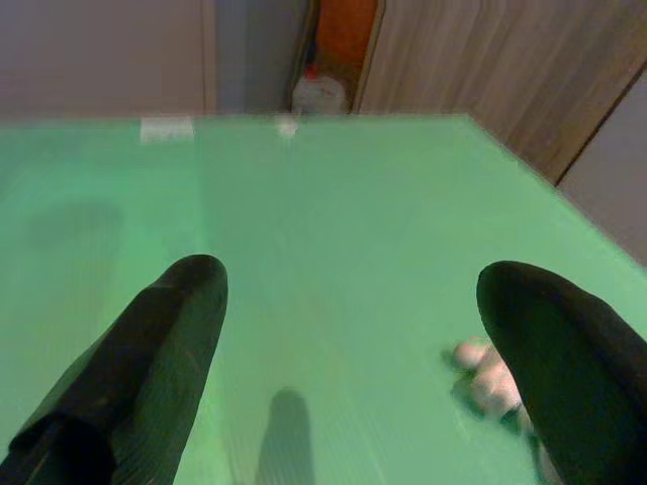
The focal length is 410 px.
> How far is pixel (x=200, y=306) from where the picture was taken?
The depth is 81 mm.
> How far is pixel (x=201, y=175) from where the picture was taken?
The depth is 323 mm.
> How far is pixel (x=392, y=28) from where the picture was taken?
The depth is 838 mm.
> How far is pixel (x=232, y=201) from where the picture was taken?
The depth is 307 mm.
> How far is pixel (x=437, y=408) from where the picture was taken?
The depth is 210 mm.
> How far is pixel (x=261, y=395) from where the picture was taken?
The depth is 203 mm.
